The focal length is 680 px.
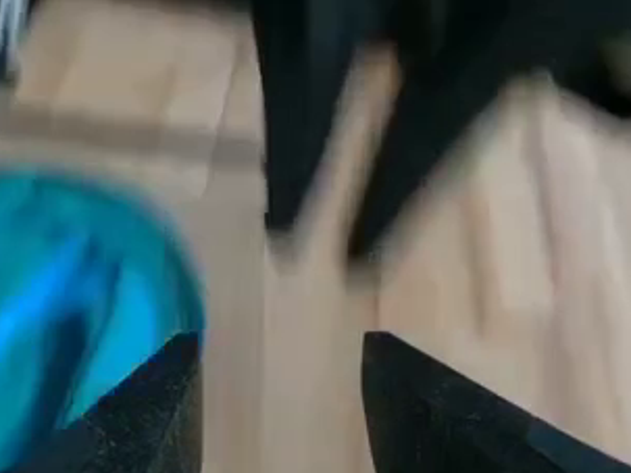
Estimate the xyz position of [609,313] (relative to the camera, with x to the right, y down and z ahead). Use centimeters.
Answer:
(21.2, 5.7, 52.7)

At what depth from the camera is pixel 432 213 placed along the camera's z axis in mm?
548

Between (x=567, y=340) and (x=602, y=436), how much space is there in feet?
0.229

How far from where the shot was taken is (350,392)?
432 mm

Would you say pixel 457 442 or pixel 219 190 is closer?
pixel 457 442

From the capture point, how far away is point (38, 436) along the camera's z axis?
8.47 inches

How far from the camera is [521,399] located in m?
0.460

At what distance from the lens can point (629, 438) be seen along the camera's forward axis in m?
0.461

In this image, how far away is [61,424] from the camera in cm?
22.0

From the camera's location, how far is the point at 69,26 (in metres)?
0.590

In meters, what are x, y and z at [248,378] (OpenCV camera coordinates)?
(-0.043, 0.088, 0.420)

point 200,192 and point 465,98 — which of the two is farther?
point 200,192

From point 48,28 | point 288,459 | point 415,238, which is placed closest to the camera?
point 288,459

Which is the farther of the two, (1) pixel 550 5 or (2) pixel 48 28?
(2) pixel 48 28

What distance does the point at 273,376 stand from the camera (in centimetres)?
42.6

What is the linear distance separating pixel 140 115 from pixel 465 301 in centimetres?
29.0

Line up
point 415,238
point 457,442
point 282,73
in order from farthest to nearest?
point 415,238 > point 282,73 > point 457,442

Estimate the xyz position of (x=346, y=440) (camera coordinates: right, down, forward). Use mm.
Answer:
(17, 122, 411)

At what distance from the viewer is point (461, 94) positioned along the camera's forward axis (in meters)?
0.150

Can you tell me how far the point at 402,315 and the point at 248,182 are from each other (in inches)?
6.04

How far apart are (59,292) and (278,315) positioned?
0.218m

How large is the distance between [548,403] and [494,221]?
154 millimetres

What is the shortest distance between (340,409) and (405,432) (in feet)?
1.127
